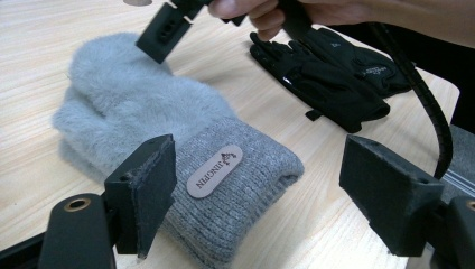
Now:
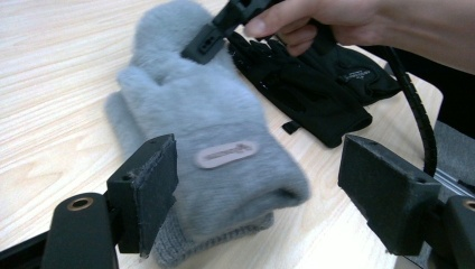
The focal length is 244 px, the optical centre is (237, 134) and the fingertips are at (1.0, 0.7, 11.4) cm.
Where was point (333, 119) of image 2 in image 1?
[352, 108]
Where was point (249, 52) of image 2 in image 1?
[272, 51]
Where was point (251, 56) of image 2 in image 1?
[274, 55]
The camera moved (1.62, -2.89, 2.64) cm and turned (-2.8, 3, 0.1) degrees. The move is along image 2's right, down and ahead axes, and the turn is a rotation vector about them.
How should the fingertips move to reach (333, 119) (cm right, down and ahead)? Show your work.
Same point in image 1: (352, 108)
Lens distortion: small
Corrected for the turn = (352, 108) rotated by (2.8, -3, -0.1) degrees = (337, 96)
Parallax in y = 96 - 119 = -23 px
Pixels from centre = 96 - 134 = -38 px
Depth = (focal length · move down - pixels from centre · move ahead) / parallax = (244 · (-2.89) - (-38) · 2.64) / (-23) = (-705.16 - (-100.32)) / (-23) = -604.84 / (-23) = 26.3 cm
Right of the camera = (x - centre x) · depth / focal length = (333 - 237) · 26.3 / 244 = 10.3 cm
Down from the camera = (y - centre y) · depth / focal length = (119 - 134) · 26.3 / 244 = -1.6 cm
From the fingertips = (right, down, depth) - fingertips = (10.3, -1.6, 26.3) - (1.0, 0.7, 11.4) = (9.3, -2.3, 14.9) cm
Would closing now pinch that exact spot? no
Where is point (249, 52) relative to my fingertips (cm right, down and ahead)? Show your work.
Same point in image 1: (272, 51)
Lens distortion: small
Corrected for the turn = (272, 51) rotated by (2.8, -3, -0.1) degrees = (259, 38)
Parallax in y = 38 - 52 = -14 px
Pixels from centre = 38 - 134 = -96 px
Depth = (focal length · move down - pixels from centre · move ahead) / parallax = (244 · (-2.89) - (-96) · 2.64) / (-14) = (-705.16 - (-253.44)) / (-14) = -451.72 / (-14) = 32.3 cm
Right of the camera ≈ 1.5 cm
Down from the camera ≈ -11.0 cm
From the fingertips = (right, down, depth) - fingertips = (1.5, -11.0, 32.3) - (1.0, 0.7, 11.4) = (0.5, -11.7, 20.9) cm
Would closing now pinch that exact spot? no
